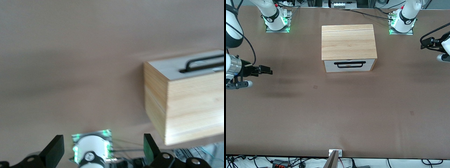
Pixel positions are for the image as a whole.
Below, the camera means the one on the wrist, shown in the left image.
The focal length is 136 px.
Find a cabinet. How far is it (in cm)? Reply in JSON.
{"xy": [189, 105], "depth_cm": 41.3}
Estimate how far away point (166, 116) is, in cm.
42.7
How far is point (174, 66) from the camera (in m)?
0.48
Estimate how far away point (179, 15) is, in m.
0.50
